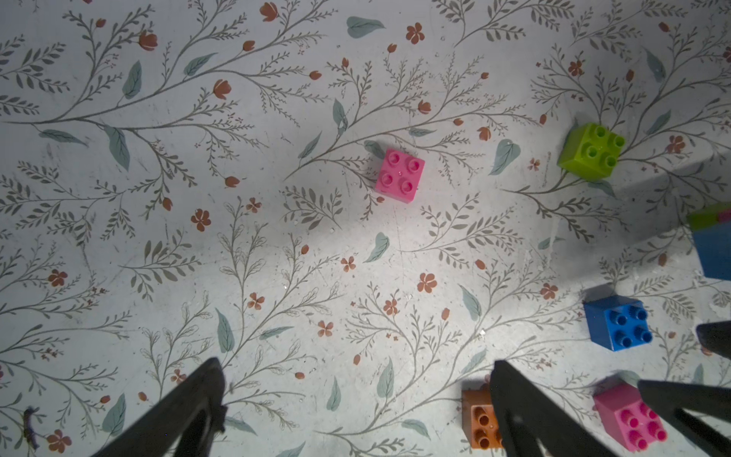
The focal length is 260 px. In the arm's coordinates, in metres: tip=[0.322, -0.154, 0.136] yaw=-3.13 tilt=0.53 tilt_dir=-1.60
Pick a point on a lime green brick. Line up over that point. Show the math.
Lime green brick: pixel (591, 150)
Spot straight below the gripper: (362, 301)
Error right in the image ≈ 0.179 m
Error up in the image ≈ 0.113 m
Image right, in the arm's axes = (cos(yaw), sin(yaw)) = (cos(-3.13), sin(-3.13)) = (-1.000, -0.012)
Image up, in the arm's axes = (-sin(yaw), cos(yaw)) = (0.012, -1.000)
Move = error right × image right + error up × image up = 0.179 × (-1.000, -0.012) + 0.113 × (0.012, -1.000) = (-0.178, -0.115) m
New position = tip + move = (0.322, -0.154) + (-0.178, -0.115) = (0.144, -0.269) m
Length of the move = √((-0.178)² + (-0.115)²) = 0.212 m
Lined up before moving (within 0.02 m)? 0.212 ≥ 0.02, so no
